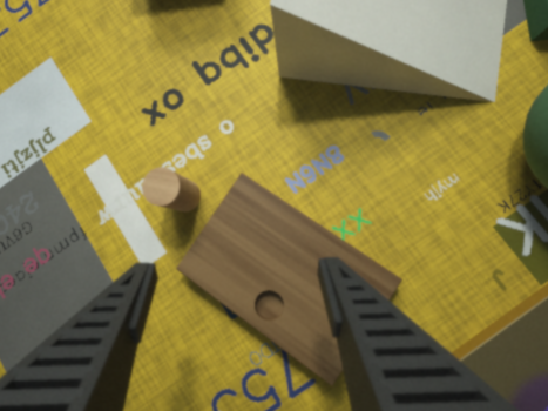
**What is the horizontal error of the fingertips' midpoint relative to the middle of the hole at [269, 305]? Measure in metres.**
0.023

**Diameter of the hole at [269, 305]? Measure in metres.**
0.014

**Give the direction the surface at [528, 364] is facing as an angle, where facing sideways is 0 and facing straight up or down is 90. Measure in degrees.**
90

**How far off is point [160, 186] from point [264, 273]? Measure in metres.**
0.064

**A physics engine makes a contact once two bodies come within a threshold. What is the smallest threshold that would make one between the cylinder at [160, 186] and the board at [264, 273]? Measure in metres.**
0.013

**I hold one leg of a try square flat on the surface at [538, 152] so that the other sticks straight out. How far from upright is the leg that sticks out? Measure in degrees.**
87

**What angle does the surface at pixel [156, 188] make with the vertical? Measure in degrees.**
90

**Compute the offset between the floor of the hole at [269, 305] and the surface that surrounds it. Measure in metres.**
0.006

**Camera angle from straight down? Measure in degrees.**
6

